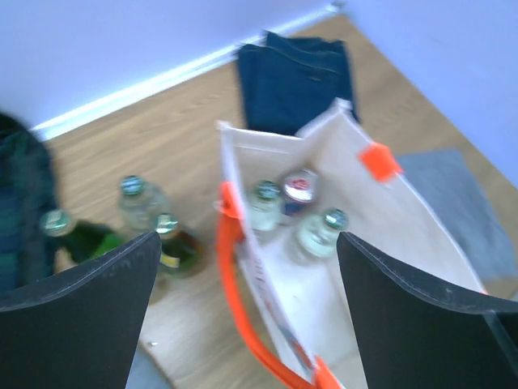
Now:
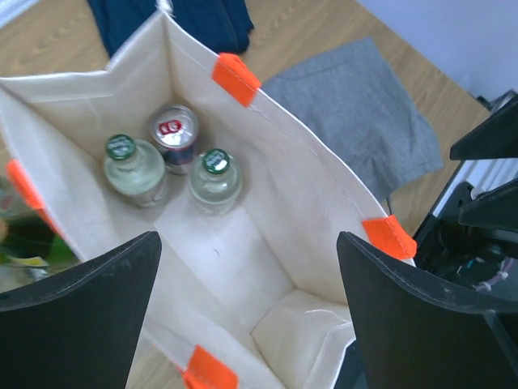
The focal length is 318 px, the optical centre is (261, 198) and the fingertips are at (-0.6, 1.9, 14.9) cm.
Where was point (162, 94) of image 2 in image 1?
[303, 159]
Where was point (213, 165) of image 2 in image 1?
[333, 220]
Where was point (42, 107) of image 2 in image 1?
[240, 150]
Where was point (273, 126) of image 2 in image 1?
[395, 202]
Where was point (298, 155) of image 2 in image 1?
[408, 229]
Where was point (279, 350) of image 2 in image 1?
out of view
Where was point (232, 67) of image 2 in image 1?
[383, 154]
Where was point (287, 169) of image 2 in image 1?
[390, 240]
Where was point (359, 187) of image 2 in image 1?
[461, 263]
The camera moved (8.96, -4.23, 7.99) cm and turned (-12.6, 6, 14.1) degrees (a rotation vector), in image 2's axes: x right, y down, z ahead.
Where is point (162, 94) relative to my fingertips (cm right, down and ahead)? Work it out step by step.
Match in image 1: (303, 159)
Lens distortion: small
With the camera's turn undone = (303, 159) rotated by (12.6, -6, -14.1) degrees = (251, 80)
Parallax in x = 251 − 162 = 89 px
Pixels from centre = 251 − 261 = -10 px
Depth = (focal length × move right − pixels from centre × move ahead) / parallax = (318 × 8.96 − (-10) × 7.99) / 89 = (2849.28 − (-79.9)) / 89 = 2929.18 / 89 = 32.9 cm
Right of the camera = (x − centre x) × depth / focal length = (162 − 261) × 32.9 / 318 = -10.2 cm
Down from the camera = (y − centre y) × depth / focal length = (94 − 198) × 32.9 / 318 = -10.8 cm
Offset = (right, down, depth) − fingertips = (-10.2, -10.8, 32.9) − (-0.6, 1.9, 14.9) = (-9.6, -12.7, 18.0) cm
Between the fingers? no
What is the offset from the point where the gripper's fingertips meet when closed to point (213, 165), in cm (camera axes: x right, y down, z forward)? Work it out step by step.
Match in image 1: (333, 220)
Lens distortion: small
With the camera's turn undone = (333, 220) rotated by (12.6, -6, -14.1) degrees = (294, 136)
Parallax in x = 294 − 213 = 81 px
Pixels from centre = 294 − 261 = 33 px
Depth = (focal length × move right − pixels from centre × move ahead) / parallax = (318 × 8.96 − 33 × 7.99) / 81 = (2849.28 − 263.67) / 81 = 2585.61 / 81 = 31.9 cm
Right of the camera = (x − centre x) × depth / focal length = (213 − 261) × 31.9 / 318 = -4.8 cm
Down from the camera = (y − centre y) × depth / focal length = (165 − 198) × 31.9 / 318 = -3.3 cm
Offset = (right, down, depth) − fingertips = (-4.8, -3.3, 31.9) − (-0.6, 1.9, 14.9) = (-4.2, -5.2, 17.0) cm
Between the fingers? no
